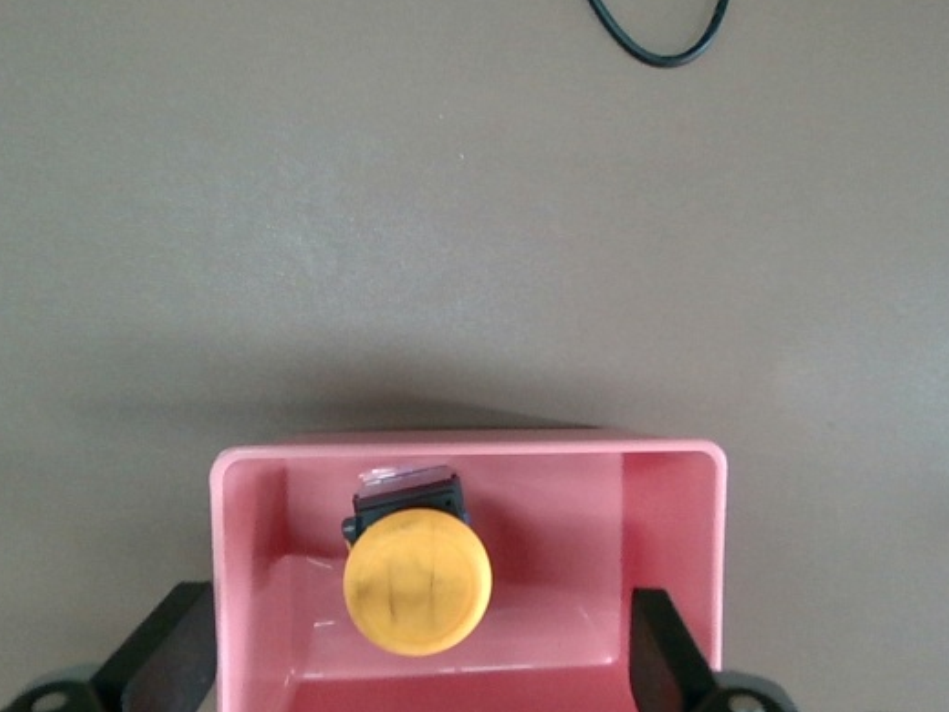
is the yellow button farther from the camera than the pink tray at (586, 517) or closer? one word please
Options: closer | farther
closer

Which way across the photo must the pink tray at (586, 517) be dragged so that it reaches the yellow button? Answer right or left.
Options: right | left
left

Is the measured width of the yellow button below 20 mm?
Options: Yes | No
No

